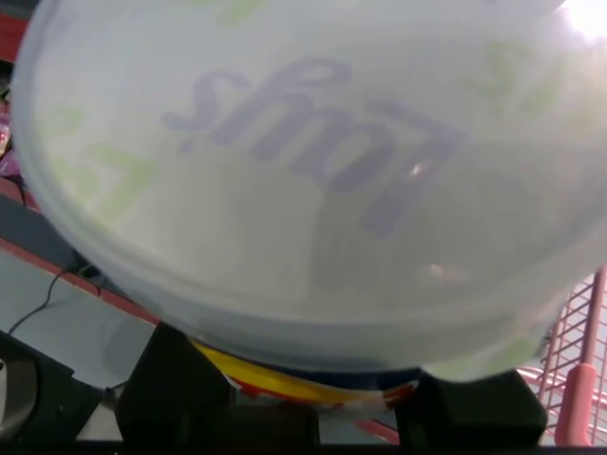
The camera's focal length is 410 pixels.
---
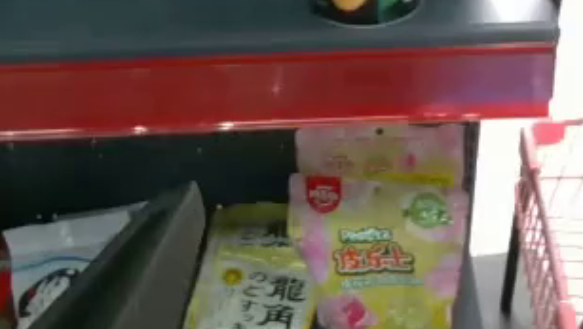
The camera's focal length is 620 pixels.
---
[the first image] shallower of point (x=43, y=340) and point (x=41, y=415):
point (x=41, y=415)
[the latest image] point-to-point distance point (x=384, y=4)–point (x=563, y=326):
26 cm
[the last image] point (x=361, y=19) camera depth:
34 cm
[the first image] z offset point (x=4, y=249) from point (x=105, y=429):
92 cm
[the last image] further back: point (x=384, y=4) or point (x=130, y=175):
point (x=130, y=175)
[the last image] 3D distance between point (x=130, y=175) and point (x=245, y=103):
51 cm
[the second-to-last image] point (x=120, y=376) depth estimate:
109 cm
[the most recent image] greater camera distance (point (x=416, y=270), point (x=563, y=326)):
point (x=416, y=270)
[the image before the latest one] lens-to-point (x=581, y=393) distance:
36 cm
